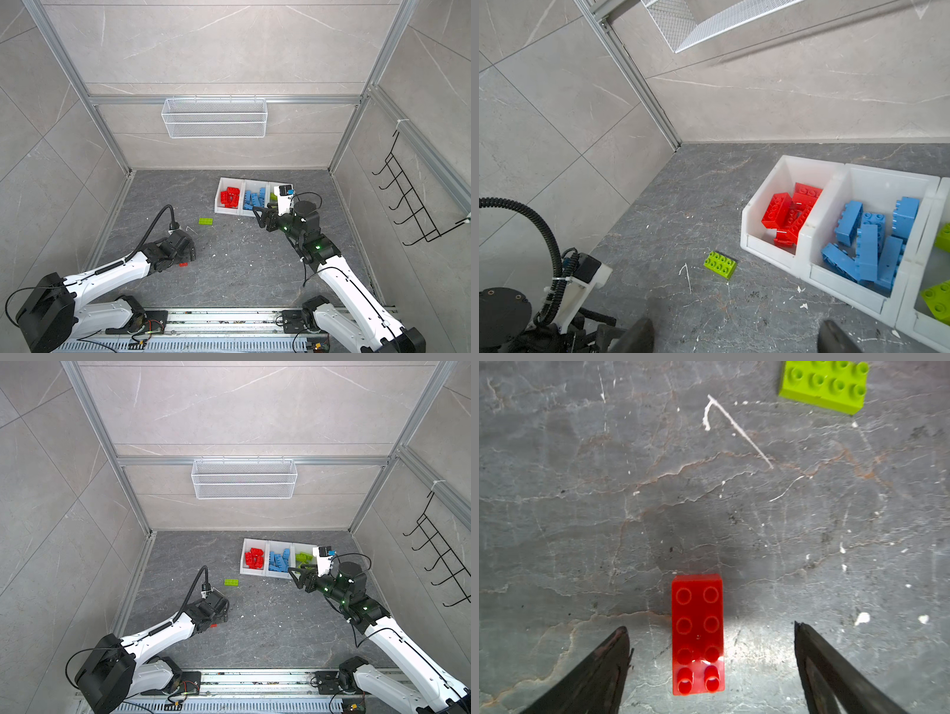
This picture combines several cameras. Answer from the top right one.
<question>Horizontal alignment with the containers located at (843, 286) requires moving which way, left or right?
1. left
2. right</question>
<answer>2. right</answer>
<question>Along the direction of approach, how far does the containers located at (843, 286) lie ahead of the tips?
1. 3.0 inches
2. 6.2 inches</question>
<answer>2. 6.2 inches</answer>
